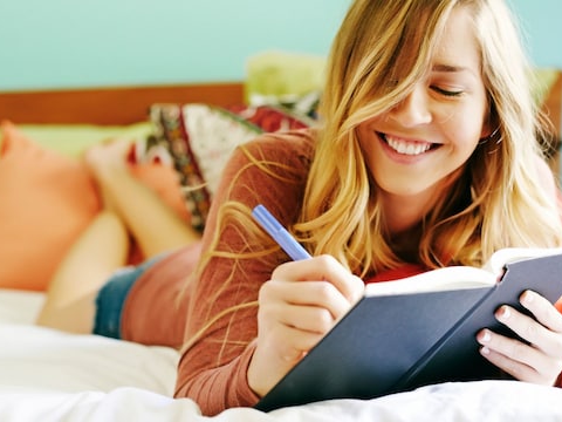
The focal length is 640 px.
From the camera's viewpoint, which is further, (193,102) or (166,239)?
(193,102)

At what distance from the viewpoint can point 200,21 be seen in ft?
6.57

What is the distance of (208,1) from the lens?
1997 mm

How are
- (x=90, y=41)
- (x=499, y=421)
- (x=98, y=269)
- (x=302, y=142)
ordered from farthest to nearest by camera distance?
(x=90, y=41)
(x=98, y=269)
(x=302, y=142)
(x=499, y=421)

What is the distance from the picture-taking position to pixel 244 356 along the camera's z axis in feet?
2.03

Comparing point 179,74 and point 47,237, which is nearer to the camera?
point 47,237

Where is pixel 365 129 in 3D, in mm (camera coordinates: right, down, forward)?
(102, -97, 770)

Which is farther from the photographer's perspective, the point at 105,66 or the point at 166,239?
the point at 105,66

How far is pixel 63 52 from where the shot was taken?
2019mm

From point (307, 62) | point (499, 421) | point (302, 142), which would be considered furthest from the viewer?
point (307, 62)

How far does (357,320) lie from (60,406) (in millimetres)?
289

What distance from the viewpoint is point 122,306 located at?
114 centimetres

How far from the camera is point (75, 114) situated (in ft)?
6.62

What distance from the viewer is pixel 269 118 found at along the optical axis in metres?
1.44

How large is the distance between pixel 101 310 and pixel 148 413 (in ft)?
2.12

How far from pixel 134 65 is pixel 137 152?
528 mm

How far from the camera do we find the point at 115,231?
144 cm

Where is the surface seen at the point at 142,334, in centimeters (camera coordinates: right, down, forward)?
(-24, 21, 110)

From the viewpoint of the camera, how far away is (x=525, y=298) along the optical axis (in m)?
0.58

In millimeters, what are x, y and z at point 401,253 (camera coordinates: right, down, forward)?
(169, 60, 903)

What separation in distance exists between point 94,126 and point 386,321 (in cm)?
171

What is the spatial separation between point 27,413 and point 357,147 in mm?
450

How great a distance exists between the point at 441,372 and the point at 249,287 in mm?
225
